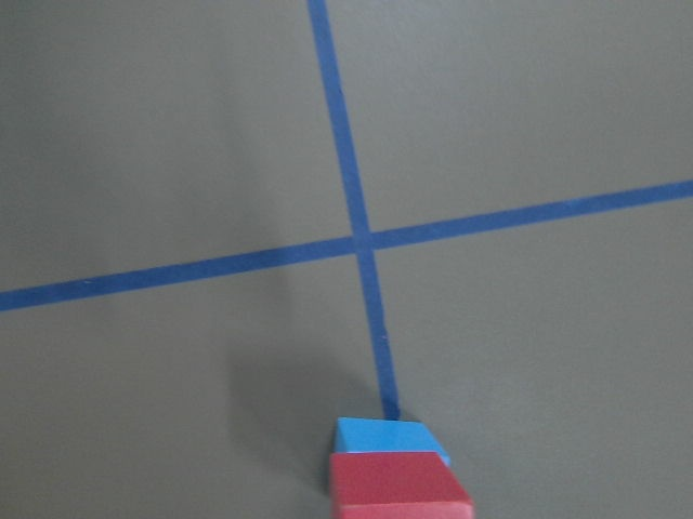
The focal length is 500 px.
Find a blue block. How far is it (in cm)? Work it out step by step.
Position in the image: (360, 435)
Edges: (337, 432), (440, 444)
Size in the image = √((440 - 337)² + (444 - 432)²) = 104 px
Physical size ≈ 5.3 cm
Depth = focal length × physical size / size in the image = 500 × 5.3 / 104 = 25.5 cm
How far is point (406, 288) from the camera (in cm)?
28.1
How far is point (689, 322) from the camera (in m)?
0.301
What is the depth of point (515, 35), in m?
0.284
